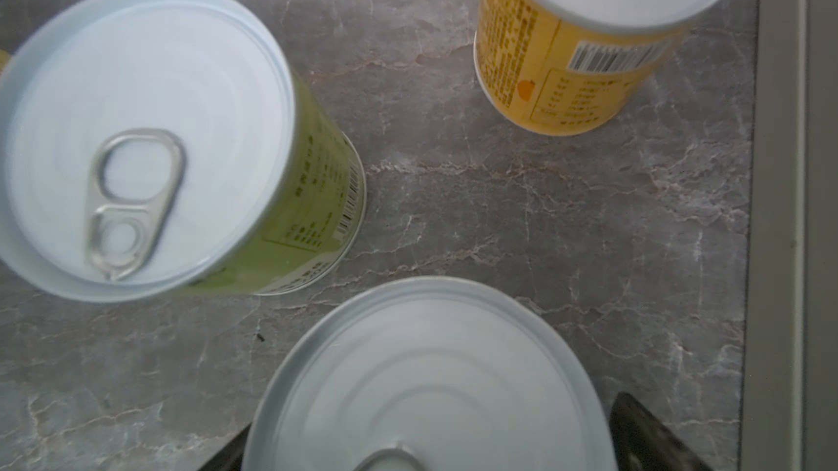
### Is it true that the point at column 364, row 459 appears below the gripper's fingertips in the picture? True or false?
true

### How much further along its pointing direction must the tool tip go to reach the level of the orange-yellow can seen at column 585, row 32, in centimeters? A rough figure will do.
4cm

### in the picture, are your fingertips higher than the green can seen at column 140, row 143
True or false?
false

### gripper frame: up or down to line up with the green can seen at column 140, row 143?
up

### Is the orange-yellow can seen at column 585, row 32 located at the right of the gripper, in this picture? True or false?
true

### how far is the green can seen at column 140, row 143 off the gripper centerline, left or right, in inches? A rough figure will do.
left: 3in

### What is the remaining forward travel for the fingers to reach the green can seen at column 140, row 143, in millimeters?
18mm

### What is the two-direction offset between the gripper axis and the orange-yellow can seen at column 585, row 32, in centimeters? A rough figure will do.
right: 4cm, up: 9cm

